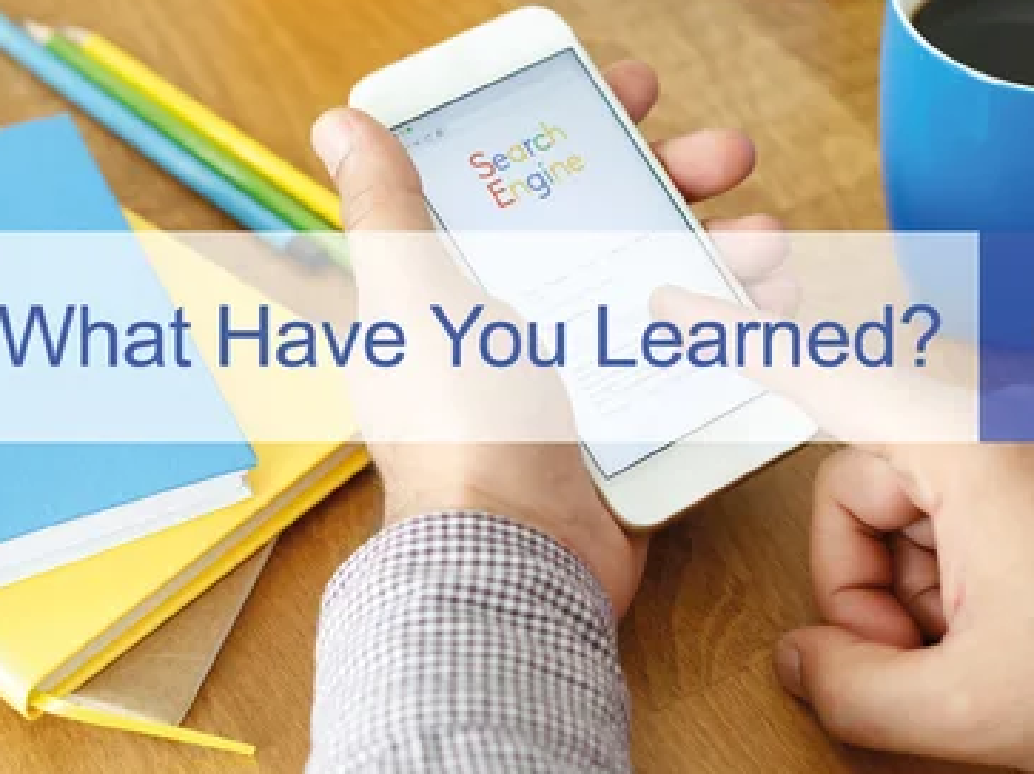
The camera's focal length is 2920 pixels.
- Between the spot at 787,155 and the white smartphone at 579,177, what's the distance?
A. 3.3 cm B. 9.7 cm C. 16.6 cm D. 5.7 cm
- B
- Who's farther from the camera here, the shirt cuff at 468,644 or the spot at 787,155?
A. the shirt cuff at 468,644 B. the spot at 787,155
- B
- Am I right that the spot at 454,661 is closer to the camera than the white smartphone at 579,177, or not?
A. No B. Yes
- B
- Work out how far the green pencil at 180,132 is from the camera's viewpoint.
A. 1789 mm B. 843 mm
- B
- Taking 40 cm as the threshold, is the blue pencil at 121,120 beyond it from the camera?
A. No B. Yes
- B
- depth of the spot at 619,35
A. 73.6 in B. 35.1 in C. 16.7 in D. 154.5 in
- B
